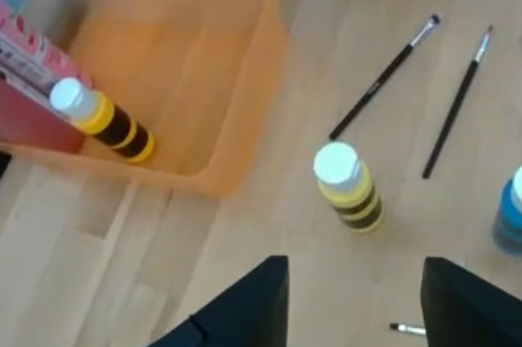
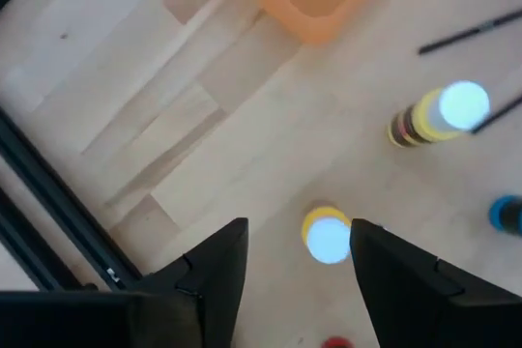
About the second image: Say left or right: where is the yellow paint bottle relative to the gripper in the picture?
right
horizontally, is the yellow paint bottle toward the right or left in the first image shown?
right
